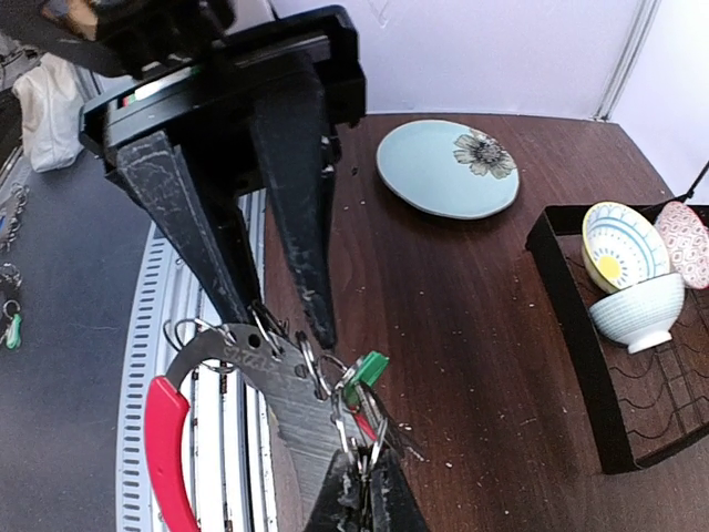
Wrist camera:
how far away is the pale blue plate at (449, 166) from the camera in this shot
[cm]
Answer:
49.8cm or so.
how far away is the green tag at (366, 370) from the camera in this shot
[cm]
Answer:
10.3cm or so.
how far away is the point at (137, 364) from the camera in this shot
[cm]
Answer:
32.9cm or so.
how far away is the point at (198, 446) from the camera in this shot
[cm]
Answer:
29.3cm or so.
